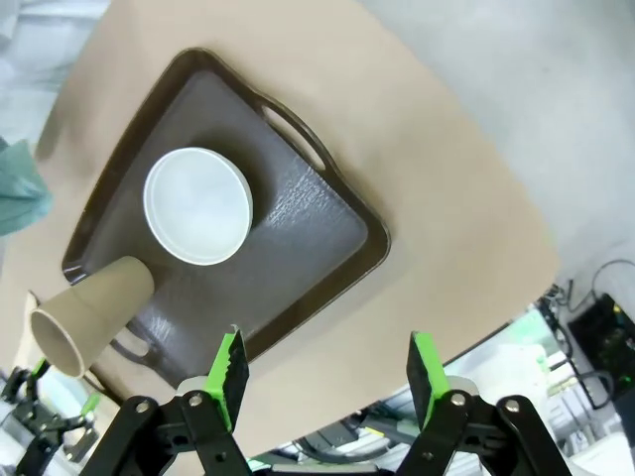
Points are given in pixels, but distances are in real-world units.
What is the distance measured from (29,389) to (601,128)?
1697mm

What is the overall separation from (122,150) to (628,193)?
63.90 inches

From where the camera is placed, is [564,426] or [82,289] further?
[564,426]

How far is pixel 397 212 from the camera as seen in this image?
0.351 m

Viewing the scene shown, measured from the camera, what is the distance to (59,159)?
1.310ft

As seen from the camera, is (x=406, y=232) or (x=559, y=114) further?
(x=559, y=114)

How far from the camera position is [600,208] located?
110.1 cm

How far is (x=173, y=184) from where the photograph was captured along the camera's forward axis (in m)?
0.346

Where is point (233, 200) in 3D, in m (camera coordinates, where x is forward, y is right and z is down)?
(0.363, -0.087, -0.046)

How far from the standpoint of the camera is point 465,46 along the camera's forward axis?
1010mm

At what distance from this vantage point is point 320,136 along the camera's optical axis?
0.335 meters

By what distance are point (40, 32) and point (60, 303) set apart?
769 millimetres

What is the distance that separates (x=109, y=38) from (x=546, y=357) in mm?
796

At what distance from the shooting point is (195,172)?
1.154 ft

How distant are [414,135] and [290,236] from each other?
0.162 m

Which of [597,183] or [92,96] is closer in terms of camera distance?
[92,96]

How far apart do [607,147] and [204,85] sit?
1.405 meters

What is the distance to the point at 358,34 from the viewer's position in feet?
0.956

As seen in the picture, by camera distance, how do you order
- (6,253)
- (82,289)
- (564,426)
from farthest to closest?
(564,426)
(6,253)
(82,289)

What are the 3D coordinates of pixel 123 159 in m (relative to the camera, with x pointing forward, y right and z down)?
(0.364, -0.223, -0.099)

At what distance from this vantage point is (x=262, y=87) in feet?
1.070

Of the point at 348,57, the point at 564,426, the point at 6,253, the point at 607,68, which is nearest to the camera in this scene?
the point at 348,57

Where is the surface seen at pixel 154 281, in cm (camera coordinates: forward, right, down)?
(43.4, -21.2, 4.7)
